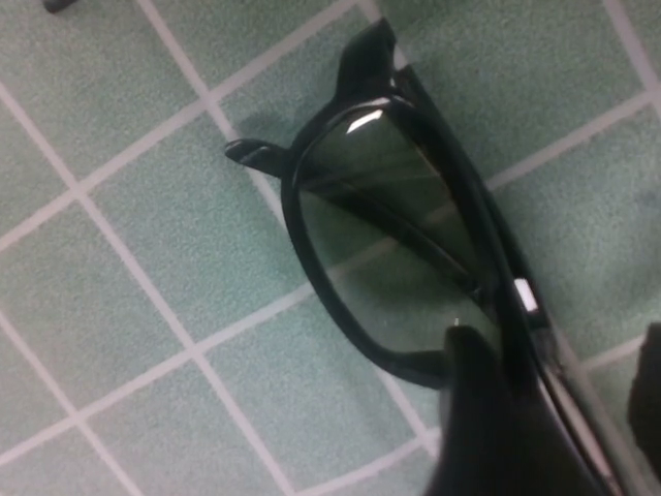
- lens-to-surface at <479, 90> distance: 138 millimeters
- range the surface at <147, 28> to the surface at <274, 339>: 79 millimeters
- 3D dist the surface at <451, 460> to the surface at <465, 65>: 90 millimeters
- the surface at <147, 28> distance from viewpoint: 140 millimeters
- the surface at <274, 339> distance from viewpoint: 160 millimeters
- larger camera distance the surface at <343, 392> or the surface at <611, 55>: The surface at <343, 392>
